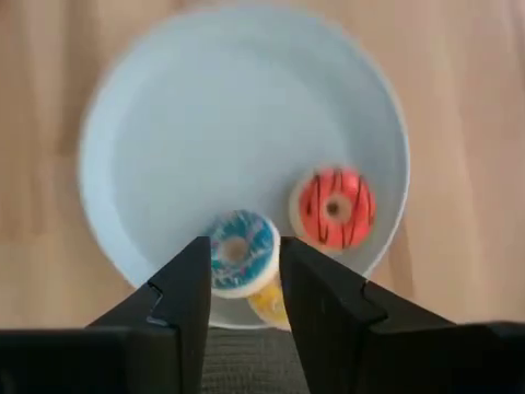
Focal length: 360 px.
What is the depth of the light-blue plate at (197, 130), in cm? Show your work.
True size: about 19.0 cm
Opposite edges: (81, 149), (405, 135)
Apparent size = sqrt((405 - 81)^2 + (149 - 135)^2) = 324 px
Depth = focal length * true size / apparent size = 360 * 19.0 / 324 = 21.1 cm
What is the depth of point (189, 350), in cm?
6.4
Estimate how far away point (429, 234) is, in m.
0.219
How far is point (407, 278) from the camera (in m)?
0.218
